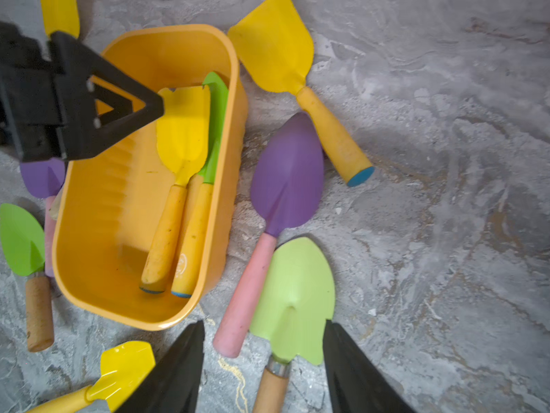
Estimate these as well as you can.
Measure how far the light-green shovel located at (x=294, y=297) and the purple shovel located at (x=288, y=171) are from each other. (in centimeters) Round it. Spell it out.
Eleven centimetres
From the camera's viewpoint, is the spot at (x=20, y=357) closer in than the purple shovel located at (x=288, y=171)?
No
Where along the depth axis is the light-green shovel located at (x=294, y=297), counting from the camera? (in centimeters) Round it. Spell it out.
Twenty-two centimetres
